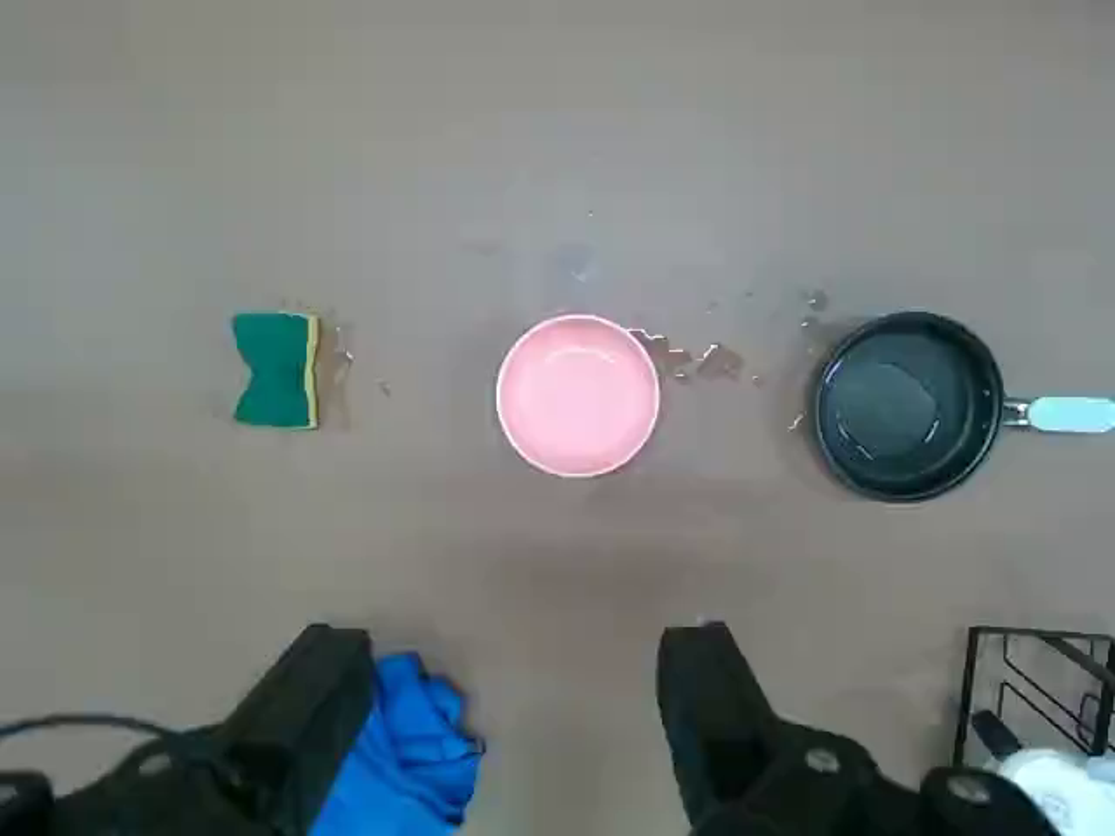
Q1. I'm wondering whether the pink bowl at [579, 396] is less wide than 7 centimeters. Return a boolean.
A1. false

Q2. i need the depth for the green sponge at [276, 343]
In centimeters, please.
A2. 59.1

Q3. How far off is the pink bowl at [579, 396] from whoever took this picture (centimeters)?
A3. 59.8

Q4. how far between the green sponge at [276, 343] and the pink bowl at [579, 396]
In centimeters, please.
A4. 27.1

